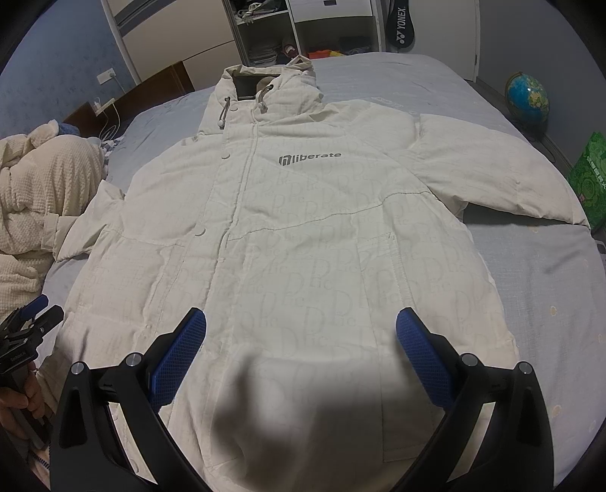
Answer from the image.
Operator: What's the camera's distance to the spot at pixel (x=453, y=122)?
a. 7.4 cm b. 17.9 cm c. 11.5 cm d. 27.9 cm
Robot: d. 27.9 cm
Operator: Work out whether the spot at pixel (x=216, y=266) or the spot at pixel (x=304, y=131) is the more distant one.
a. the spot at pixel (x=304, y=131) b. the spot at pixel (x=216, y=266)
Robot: a. the spot at pixel (x=304, y=131)
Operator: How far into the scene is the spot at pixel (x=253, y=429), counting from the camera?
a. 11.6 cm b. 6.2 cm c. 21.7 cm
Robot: a. 11.6 cm
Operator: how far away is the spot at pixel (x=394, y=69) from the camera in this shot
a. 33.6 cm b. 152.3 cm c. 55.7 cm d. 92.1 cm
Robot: c. 55.7 cm
